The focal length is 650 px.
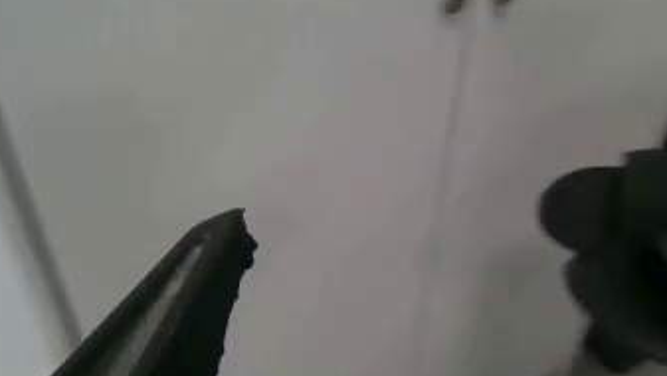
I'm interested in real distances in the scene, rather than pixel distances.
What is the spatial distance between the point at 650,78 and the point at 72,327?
405mm

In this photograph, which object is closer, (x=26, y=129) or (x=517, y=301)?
(x=26, y=129)

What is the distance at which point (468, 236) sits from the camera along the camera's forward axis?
0.418m

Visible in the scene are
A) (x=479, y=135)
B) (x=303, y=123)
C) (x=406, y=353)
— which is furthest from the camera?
(x=406, y=353)

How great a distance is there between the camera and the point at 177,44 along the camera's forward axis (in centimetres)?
26.1

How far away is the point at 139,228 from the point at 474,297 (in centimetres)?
25.6

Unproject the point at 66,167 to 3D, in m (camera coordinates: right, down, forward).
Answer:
(-0.097, -0.007, 0.260)

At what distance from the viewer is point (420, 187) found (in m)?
0.371

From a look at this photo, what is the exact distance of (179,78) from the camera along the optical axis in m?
0.267

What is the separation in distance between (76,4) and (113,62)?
0.023 m

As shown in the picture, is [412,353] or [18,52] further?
[412,353]

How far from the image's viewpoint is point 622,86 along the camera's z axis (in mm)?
438

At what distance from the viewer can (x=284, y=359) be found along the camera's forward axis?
38.6 centimetres

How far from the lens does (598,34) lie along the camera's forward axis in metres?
0.399

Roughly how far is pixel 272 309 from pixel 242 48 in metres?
0.147

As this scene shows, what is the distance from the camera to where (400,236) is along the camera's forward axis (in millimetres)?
384

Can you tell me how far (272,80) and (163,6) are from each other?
0.054m

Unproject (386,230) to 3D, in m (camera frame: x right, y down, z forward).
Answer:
(0.031, 0.025, 0.375)

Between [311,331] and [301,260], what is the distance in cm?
5.8

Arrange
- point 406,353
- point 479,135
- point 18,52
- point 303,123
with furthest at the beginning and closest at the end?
point 406,353 → point 479,135 → point 303,123 → point 18,52

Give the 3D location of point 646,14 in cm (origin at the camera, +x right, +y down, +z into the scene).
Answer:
(20.9, -11.8, 41.8)

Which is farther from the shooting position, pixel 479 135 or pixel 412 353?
pixel 412 353

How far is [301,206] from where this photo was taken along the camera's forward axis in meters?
0.333
